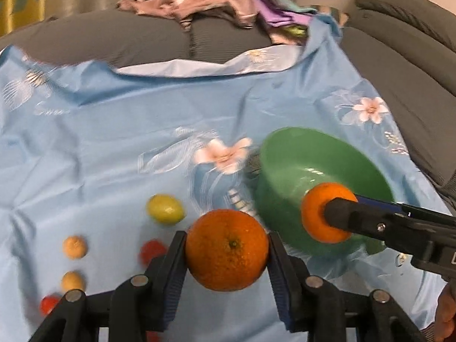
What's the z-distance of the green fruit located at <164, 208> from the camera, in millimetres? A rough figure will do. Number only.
254
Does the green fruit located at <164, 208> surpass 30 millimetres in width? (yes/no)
Yes.
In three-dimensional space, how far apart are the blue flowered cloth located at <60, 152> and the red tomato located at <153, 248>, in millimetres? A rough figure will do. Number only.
215
